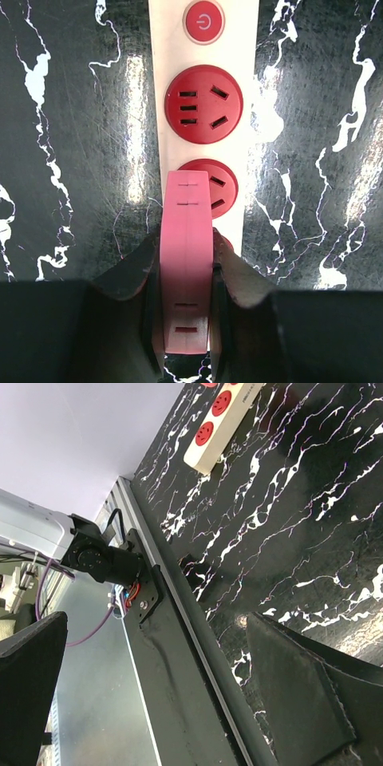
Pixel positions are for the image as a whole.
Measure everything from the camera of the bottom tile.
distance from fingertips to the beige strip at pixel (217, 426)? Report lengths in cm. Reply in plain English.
The gap is 37.6cm.
